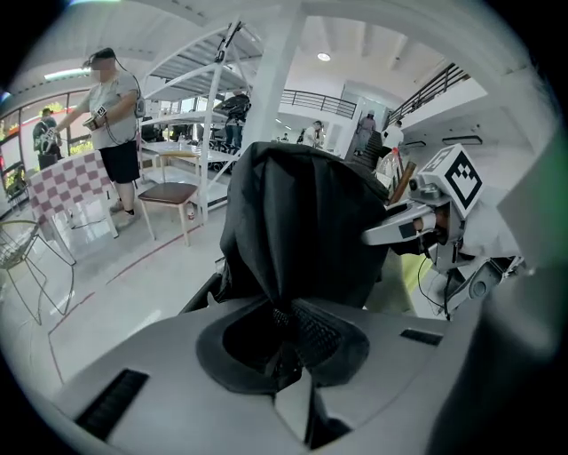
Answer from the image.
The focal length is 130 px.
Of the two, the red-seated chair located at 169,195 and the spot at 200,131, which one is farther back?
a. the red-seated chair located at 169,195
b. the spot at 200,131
b
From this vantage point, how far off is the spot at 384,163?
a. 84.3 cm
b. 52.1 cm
b
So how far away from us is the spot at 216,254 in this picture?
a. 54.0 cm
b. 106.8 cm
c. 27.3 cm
b
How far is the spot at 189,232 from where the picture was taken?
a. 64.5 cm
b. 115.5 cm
b
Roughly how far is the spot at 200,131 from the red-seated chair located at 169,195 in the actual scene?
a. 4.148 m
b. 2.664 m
b
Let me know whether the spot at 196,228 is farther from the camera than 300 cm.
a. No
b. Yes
a
